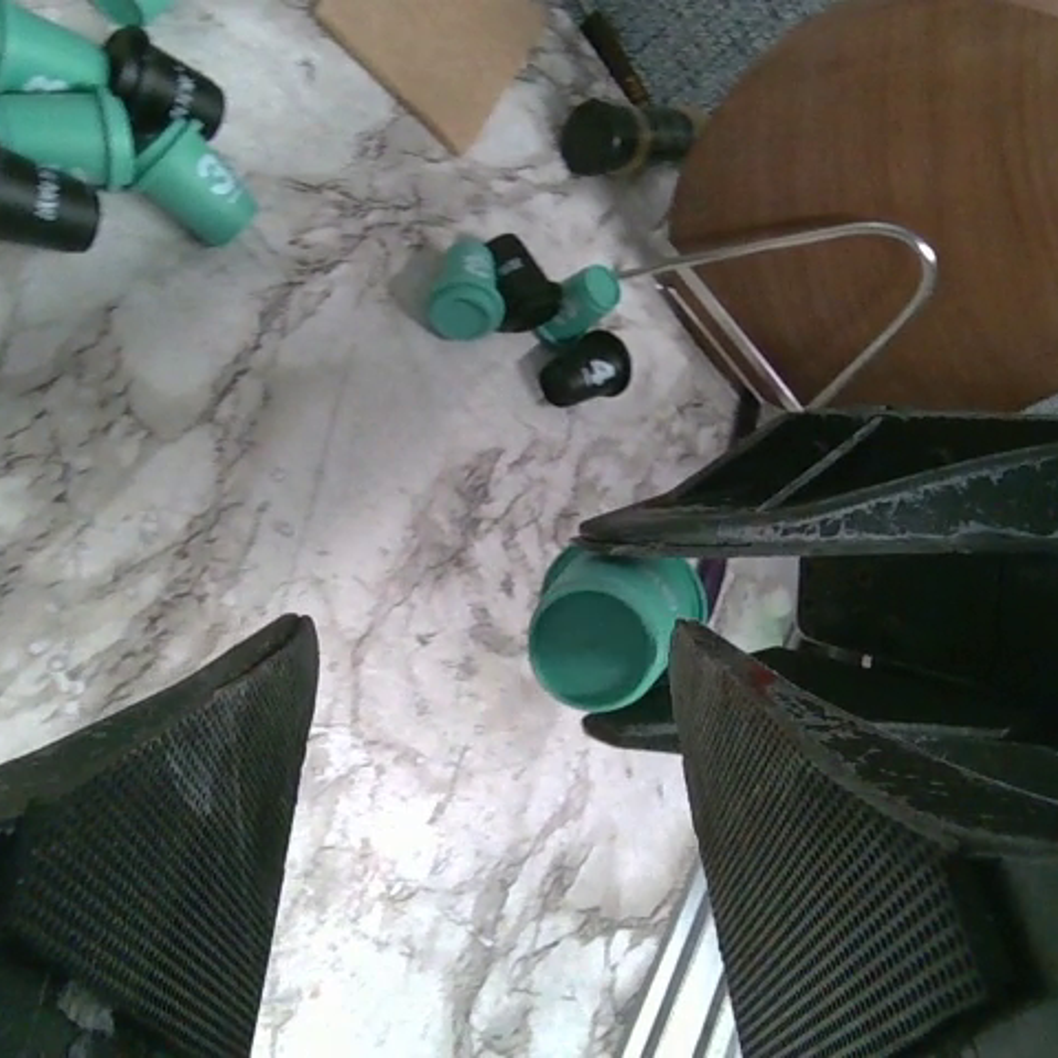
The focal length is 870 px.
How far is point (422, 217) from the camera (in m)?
0.43
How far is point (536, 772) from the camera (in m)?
0.38
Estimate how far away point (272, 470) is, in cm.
34.2
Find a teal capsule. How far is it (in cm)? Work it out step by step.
Position in the image: (611, 633)
Opposite edges: (608, 711), (627, 558)
Size in the image = sqrt((627 - 608)^2 + (711 - 558)^2) = 154 px
Actual size ≈ 2.9 cm
Depth = focal length * actual size / size in the image = 870 * 2.9 / 154 = 16.4 cm
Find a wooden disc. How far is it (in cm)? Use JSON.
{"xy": [942, 199], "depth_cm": 42.6}
